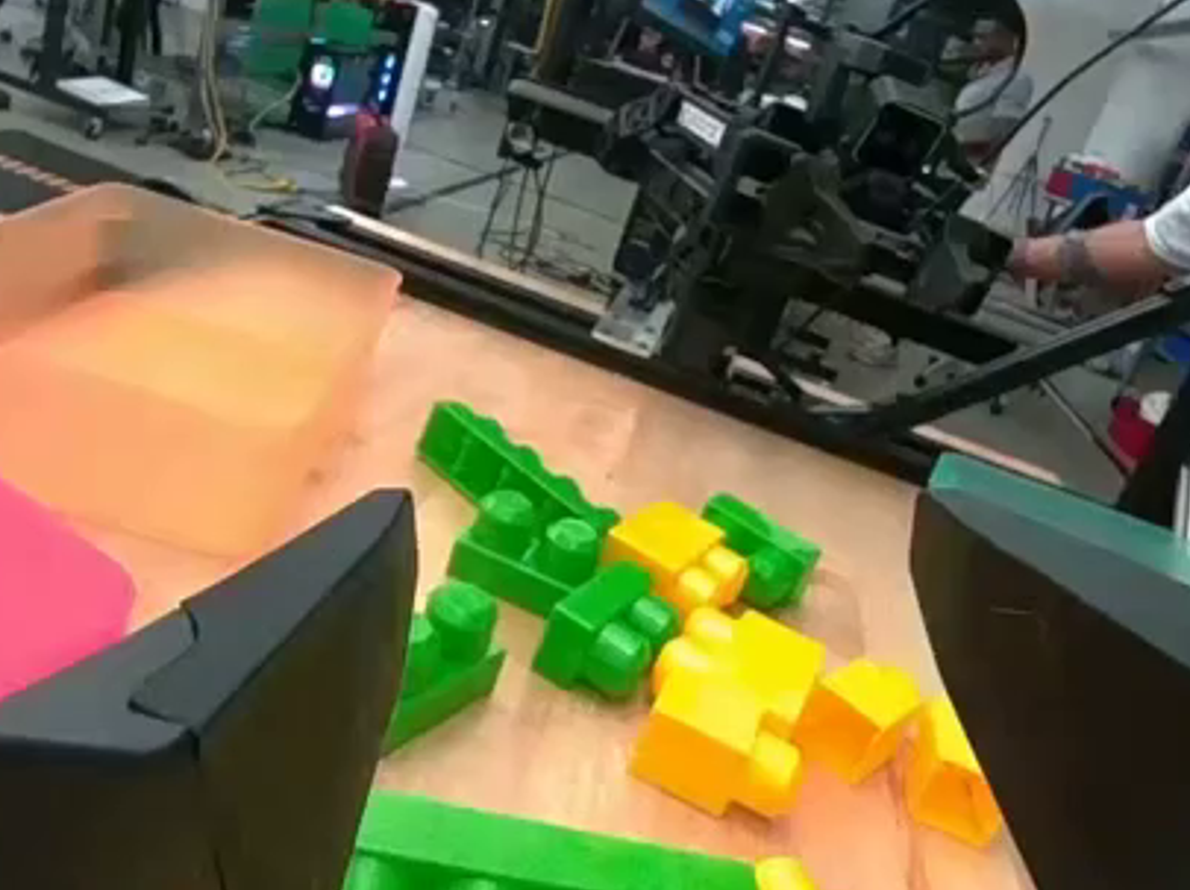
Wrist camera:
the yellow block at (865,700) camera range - 0.384 metres
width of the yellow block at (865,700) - 0.039 metres
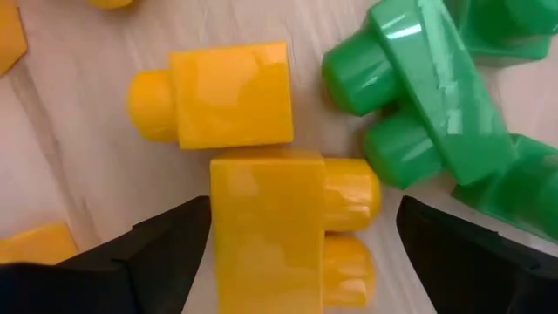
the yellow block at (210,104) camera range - 0.094 metres
